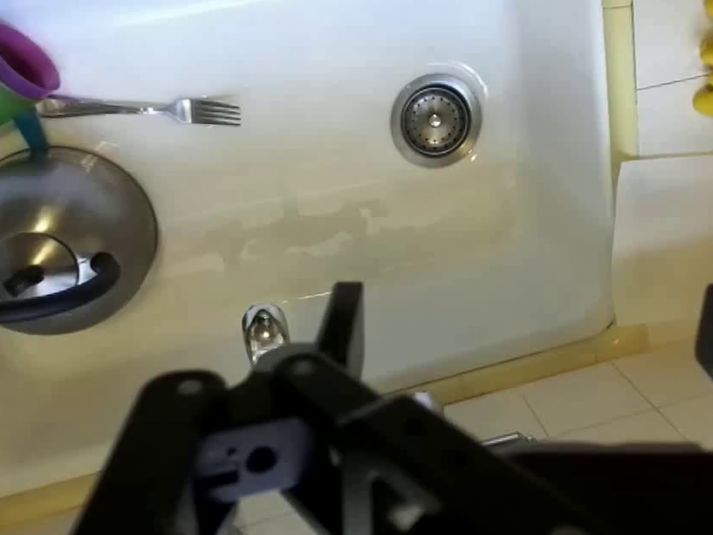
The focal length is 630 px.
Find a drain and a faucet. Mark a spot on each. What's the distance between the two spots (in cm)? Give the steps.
Drain: pixel (435, 112), depth ≈ 75.6 cm
Faucet: pixel (264, 317), depth ≈ 39.6 cm
Difference in the image plane ≈ 23.6 cm
Depth difference = 75.6 - 39.6 = 36.0 cm
Straight-line distance = √(difference in the image plane² + depth difference²) = √(23.6² + 36.0²) = 43.0 cm
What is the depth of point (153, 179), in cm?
70.6
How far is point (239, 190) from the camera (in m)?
0.73
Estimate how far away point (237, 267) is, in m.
0.76
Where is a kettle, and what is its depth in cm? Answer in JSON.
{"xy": [40, 266], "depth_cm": 57.0}
